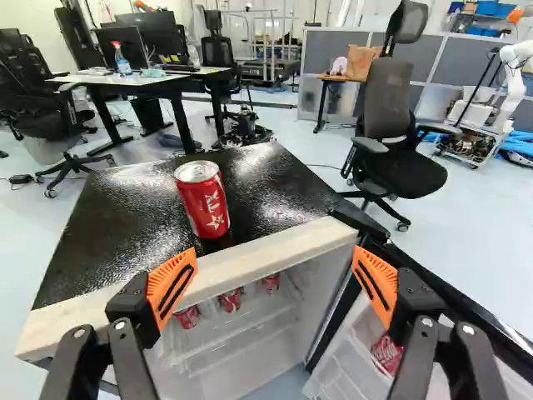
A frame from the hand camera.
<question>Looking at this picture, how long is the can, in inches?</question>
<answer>4.5 inches.</answer>
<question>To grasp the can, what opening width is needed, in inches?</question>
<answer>2.2 inches.</answer>
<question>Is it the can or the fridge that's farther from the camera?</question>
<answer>The fridge.</answer>
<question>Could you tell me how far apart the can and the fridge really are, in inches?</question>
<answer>7.1 inches.</answer>
